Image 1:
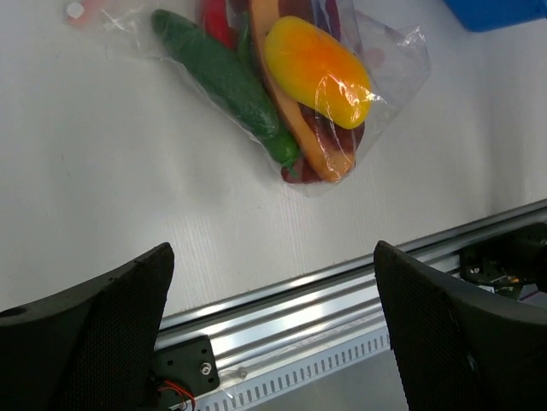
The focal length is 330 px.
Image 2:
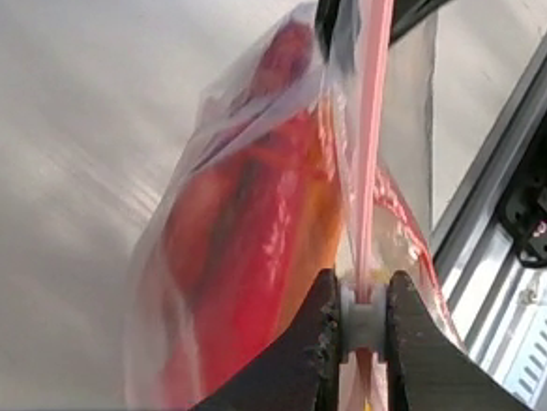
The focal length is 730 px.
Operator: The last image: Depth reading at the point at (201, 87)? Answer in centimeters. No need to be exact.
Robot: 45 centimetres
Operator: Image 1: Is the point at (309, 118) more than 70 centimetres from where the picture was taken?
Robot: No
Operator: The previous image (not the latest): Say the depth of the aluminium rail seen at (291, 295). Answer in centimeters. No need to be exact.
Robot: 44 centimetres
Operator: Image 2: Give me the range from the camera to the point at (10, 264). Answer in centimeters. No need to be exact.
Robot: 39 centimetres
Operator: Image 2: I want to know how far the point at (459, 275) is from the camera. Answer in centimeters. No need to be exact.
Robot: 53 centimetres
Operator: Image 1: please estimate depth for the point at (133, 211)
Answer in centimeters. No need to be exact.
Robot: 36 centimetres
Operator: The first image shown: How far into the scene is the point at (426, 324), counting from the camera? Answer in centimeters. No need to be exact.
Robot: 10 centimetres
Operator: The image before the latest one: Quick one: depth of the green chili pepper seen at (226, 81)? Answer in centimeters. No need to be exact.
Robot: 32 centimetres
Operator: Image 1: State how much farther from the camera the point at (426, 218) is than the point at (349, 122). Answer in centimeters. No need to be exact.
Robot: 19 centimetres
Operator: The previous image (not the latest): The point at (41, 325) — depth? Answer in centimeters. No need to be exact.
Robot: 7 centimetres
